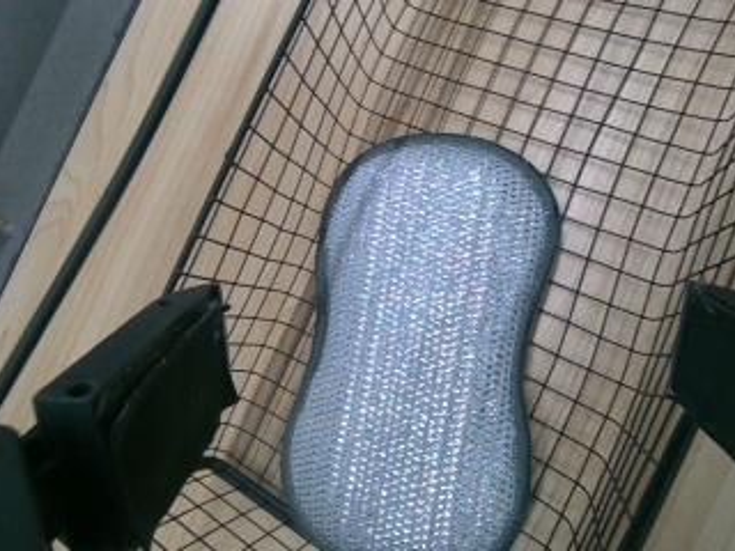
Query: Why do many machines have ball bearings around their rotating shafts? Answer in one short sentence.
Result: Ball bearings reduce friction so the shaft can turn smoothly.
Query: In the actual world, the point at (343, 251) is how far from the point at (334, 63) in mm? Reply in plain English.
Result: About 102 mm, straight-line.
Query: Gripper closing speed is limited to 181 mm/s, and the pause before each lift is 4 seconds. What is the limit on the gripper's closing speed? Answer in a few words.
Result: 181 mm/s
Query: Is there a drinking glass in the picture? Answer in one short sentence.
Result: No, there is no drinking glass in view.
Query: Calculate the distance from the basket near (713, 138) to the point at (8, 235). Give it in mm. Reply in plain English.
Result: The distance is about 1401 mm.
Query: Where along the depth axis is the basket near (713, 138), counting from the camera in mm? Reply in plain English.
Result: 182 mm, roughly.
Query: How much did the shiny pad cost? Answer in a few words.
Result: Can't tell from the photo.
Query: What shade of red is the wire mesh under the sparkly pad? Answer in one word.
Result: Black
